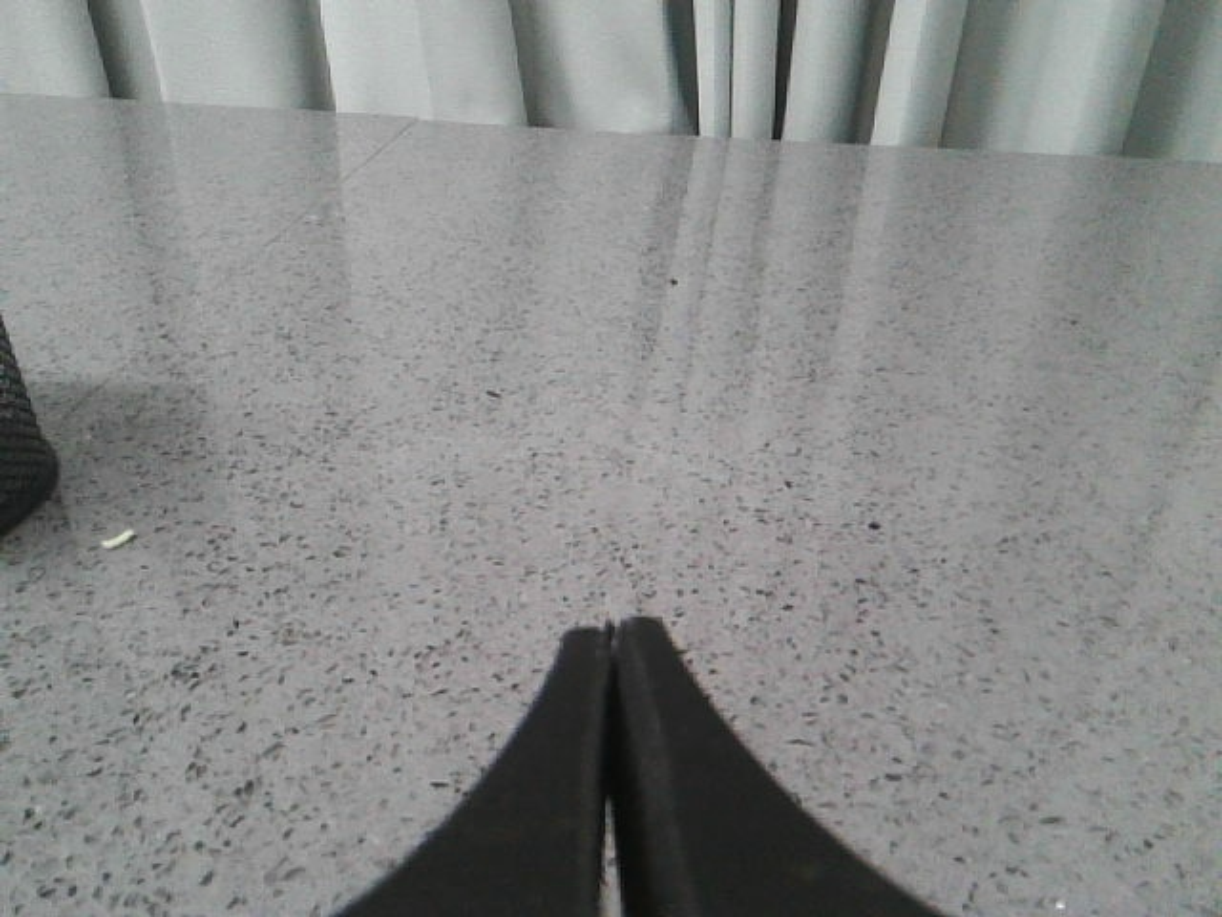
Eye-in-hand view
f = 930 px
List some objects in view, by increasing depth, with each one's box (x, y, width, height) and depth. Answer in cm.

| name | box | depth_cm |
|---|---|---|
| black mesh container | [0, 317, 57, 220] | 24.2 |
| white curtain | [0, 0, 1222, 160] | 59.3 |

